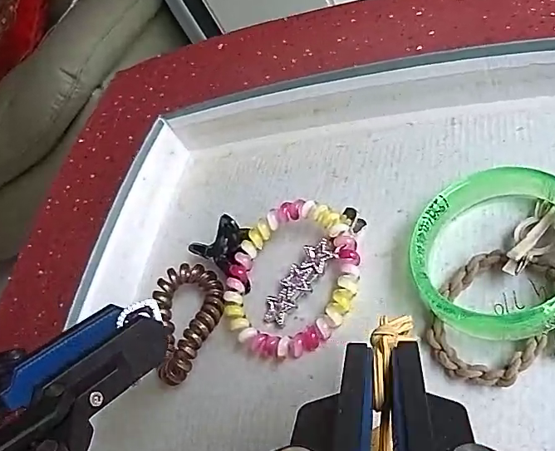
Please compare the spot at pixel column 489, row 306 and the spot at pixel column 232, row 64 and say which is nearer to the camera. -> the spot at pixel column 489, row 306
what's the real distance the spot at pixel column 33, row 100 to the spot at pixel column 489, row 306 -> 90.4 centimeters
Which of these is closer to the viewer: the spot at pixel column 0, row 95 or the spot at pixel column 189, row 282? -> the spot at pixel column 189, row 282
